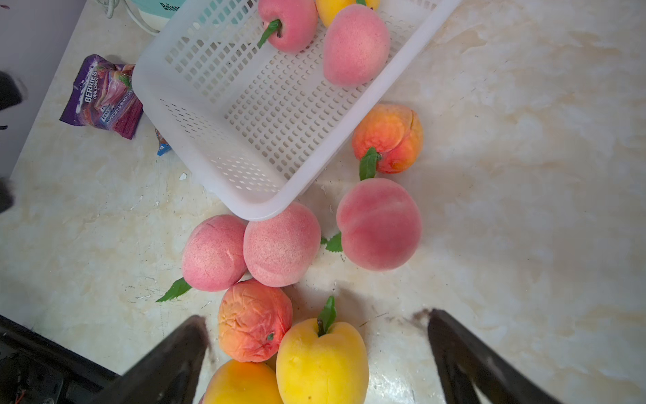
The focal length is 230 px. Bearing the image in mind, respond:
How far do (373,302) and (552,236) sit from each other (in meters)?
0.186

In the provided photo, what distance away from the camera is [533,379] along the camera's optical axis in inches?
8.36

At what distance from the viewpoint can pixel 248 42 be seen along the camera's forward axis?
325mm

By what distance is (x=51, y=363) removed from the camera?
0.324 meters

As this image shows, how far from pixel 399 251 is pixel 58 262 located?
0.533 meters

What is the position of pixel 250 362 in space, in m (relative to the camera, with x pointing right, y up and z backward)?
(-0.071, -0.144, -0.223)

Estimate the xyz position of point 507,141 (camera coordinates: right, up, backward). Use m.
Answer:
(0.202, 0.062, -0.256)

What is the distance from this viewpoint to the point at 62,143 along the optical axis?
1.406ft

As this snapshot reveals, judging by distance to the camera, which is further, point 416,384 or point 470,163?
point 470,163

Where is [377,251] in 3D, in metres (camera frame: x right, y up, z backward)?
(0.046, -0.038, -0.196)

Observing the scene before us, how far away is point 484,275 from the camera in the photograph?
0.236 metres

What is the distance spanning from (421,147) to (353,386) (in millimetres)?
206

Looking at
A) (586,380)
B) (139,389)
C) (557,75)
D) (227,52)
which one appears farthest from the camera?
(227,52)

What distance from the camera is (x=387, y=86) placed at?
18.8 cm

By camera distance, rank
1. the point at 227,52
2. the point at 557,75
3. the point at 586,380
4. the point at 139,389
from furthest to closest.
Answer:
the point at 227,52, the point at 557,75, the point at 586,380, the point at 139,389

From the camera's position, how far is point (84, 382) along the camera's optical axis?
1.019 feet

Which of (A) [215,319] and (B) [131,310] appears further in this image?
(B) [131,310]

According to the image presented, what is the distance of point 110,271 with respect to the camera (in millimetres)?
341

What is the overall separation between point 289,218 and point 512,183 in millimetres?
237

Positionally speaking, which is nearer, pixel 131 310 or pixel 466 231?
pixel 466 231

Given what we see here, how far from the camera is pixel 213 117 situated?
1.097 ft

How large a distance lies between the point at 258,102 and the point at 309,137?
103 millimetres

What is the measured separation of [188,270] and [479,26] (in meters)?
0.433
